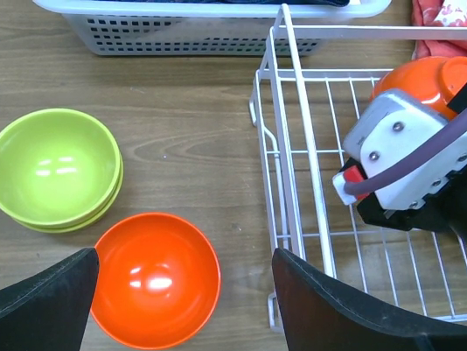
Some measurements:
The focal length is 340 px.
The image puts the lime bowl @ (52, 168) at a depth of 0.321 meters.
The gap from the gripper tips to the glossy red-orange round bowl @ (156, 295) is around 0.173 meters.
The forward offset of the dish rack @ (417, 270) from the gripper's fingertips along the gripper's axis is 0.104 meters.
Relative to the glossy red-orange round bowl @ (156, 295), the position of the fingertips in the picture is higher.
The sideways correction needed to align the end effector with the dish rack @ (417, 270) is 0.239 meters right.
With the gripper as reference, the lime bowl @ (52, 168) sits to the left.
